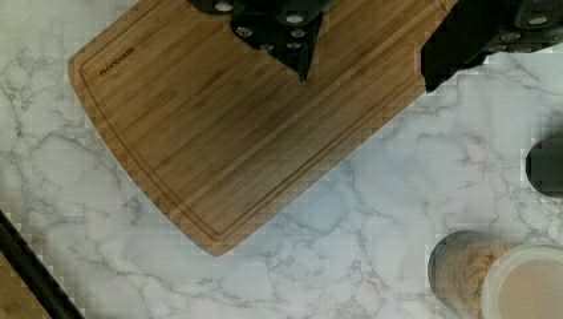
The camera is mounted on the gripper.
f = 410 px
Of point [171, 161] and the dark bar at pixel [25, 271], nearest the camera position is the dark bar at pixel [25, 271].
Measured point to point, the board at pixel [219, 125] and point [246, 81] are 6.0 centimeters apart.
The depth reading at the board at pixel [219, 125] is 47.5 centimeters.
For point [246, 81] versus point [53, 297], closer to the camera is point [53, 297].
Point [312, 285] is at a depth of 47.5 centimeters.
